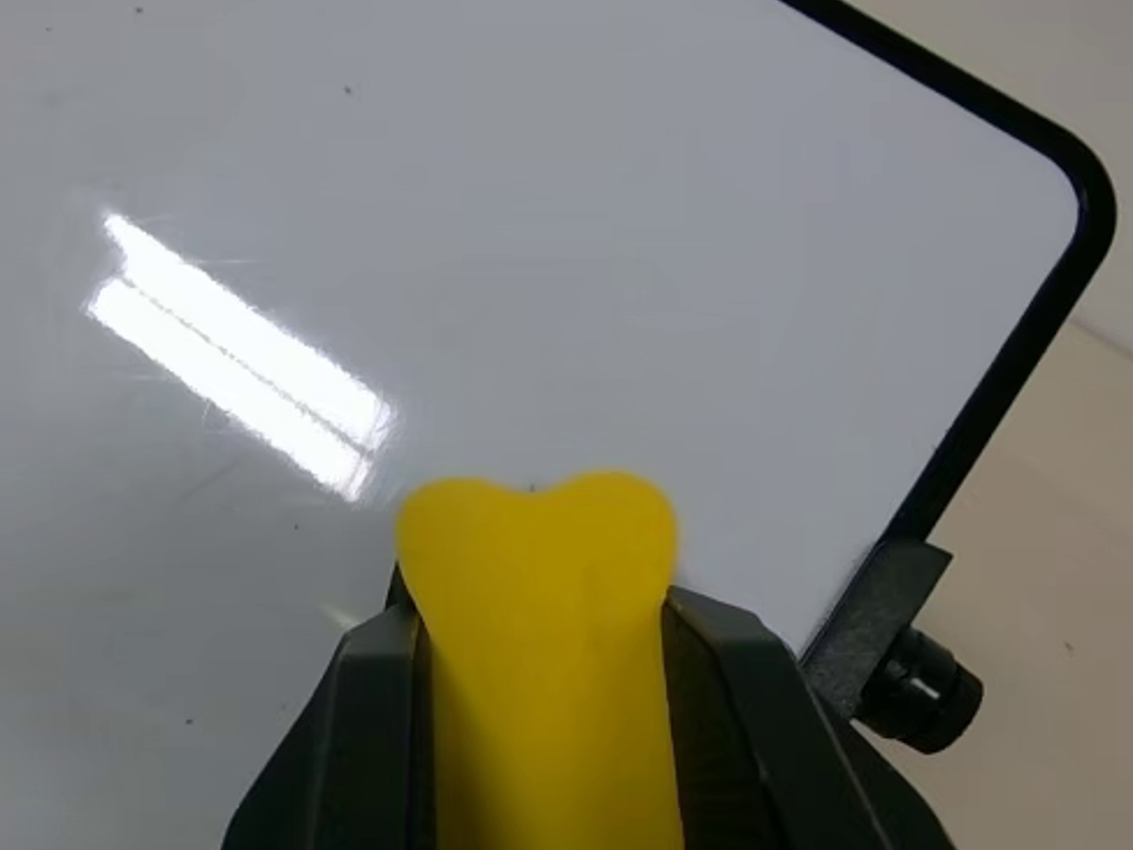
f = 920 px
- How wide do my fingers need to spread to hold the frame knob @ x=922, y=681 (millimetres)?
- I'd estimate 13 mm.
